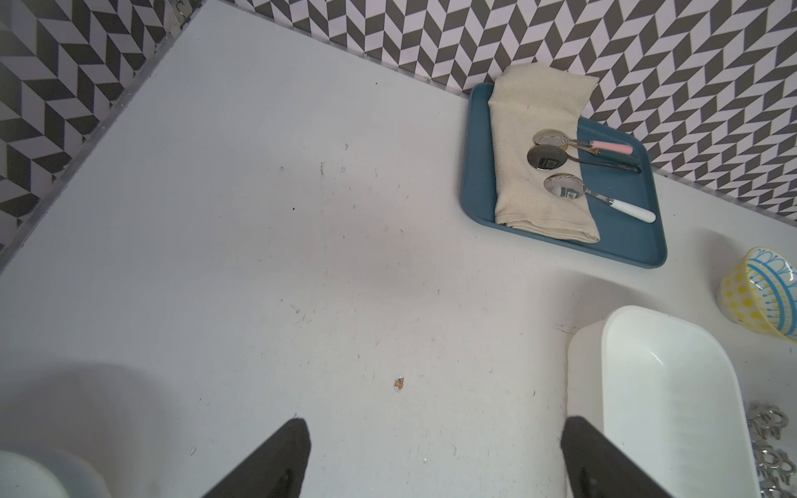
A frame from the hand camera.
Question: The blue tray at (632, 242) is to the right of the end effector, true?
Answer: yes

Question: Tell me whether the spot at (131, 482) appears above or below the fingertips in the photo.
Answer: In the photo, the spot at (131, 482) is below the fingertips.

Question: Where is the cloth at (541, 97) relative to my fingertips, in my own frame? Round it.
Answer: I'd say 7 inches right, 4 inches up and 16 inches forward.

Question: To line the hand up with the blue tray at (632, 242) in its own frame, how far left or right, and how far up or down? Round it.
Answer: To center the blue tray at (632, 242) on the tool axis, the gripper moves 12 inches right and 3 inches down.

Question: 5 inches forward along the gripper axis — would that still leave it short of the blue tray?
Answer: yes

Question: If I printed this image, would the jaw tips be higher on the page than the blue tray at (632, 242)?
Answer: No.

